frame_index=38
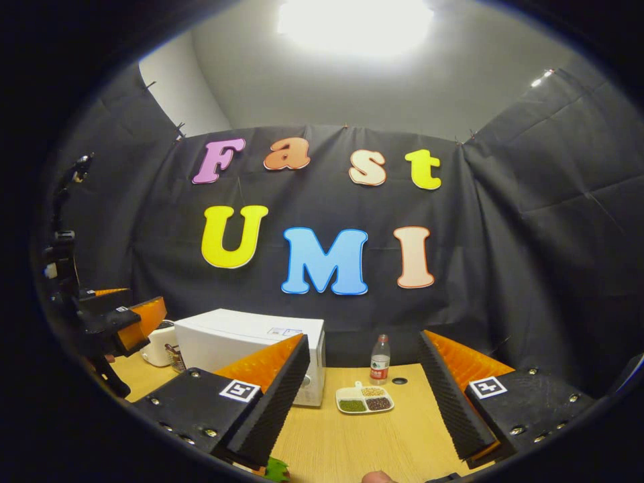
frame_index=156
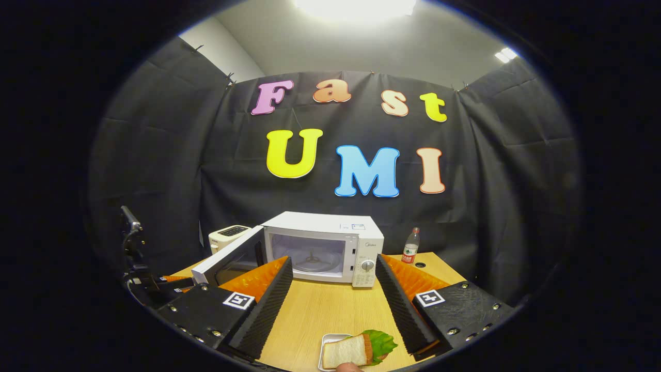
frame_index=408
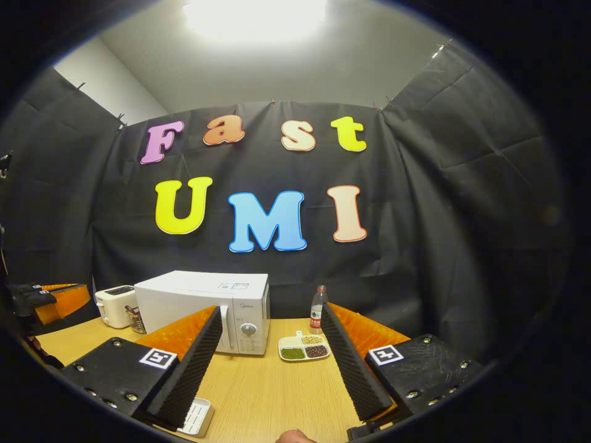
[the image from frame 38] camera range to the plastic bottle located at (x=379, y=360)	22in
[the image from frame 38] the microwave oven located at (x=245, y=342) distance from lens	18in
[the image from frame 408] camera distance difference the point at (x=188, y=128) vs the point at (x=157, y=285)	17in
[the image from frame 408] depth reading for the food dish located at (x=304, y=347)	20in
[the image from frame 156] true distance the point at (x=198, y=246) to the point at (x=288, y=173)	39in
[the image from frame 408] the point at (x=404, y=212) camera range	35in
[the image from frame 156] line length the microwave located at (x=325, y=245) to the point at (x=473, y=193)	37in
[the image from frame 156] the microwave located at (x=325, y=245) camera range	23in
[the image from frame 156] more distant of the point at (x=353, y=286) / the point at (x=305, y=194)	The point at (x=305, y=194)
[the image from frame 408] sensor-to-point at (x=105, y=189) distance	30in
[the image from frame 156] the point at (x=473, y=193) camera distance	29in
